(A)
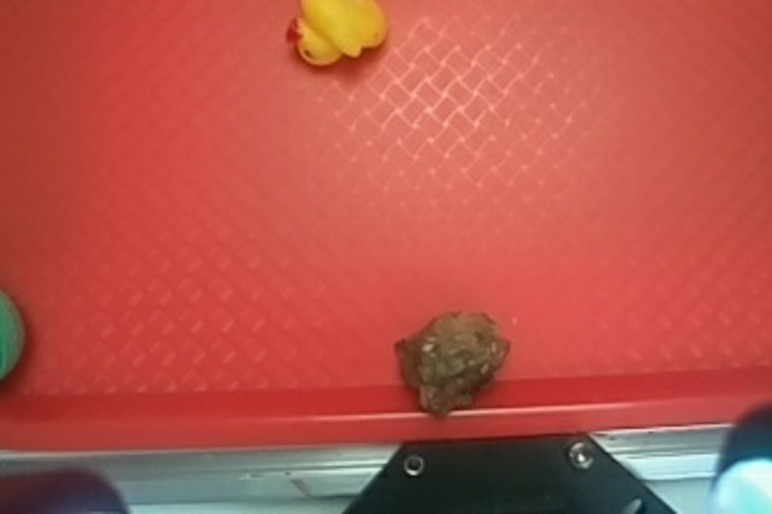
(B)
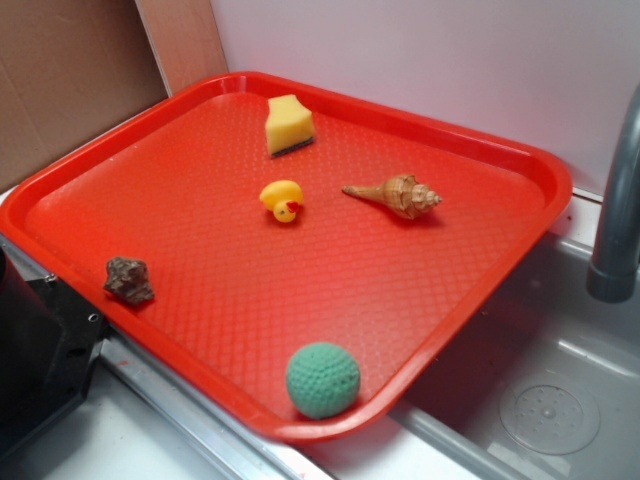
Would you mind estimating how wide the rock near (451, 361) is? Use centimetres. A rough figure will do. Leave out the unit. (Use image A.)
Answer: 4
